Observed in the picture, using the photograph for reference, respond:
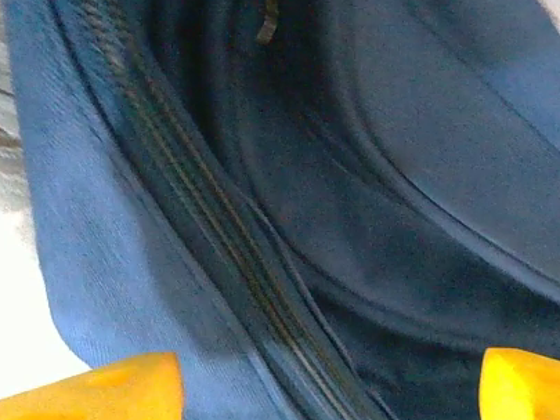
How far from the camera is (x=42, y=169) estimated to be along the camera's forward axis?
104 millimetres

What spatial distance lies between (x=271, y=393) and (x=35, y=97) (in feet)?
0.231

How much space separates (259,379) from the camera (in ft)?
0.359

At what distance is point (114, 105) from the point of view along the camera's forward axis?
8.6cm

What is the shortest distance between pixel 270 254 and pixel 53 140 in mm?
43

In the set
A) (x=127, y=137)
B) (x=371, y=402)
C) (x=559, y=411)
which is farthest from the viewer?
(x=371, y=402)

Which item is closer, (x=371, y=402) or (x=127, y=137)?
(x=127, y=137)

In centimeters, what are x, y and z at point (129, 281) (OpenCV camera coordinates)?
(-2.9, 1.4, 10.8)

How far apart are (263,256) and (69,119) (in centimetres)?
4.0

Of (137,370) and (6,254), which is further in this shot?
(6,254)

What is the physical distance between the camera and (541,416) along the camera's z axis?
0.221 feet

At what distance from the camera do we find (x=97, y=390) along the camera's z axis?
7.9 centimetres

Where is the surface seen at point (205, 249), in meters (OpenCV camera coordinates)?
(-0.013, 0.007, 0.097)

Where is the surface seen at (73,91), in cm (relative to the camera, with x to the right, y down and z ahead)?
(-3.3, -1.9, 8.8)

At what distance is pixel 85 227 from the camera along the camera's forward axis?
0.106 m

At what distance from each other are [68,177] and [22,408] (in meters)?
0.041

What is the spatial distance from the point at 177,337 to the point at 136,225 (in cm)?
2.6

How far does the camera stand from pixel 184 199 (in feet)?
0.307

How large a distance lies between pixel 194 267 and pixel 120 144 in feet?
0.083

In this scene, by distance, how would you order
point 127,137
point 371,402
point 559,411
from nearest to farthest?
point 559,411 < point 127,137 < point 371,402

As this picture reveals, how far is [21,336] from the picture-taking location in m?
0.139

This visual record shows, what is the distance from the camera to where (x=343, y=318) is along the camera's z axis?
0.141 meters

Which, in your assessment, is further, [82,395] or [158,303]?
[158,303]
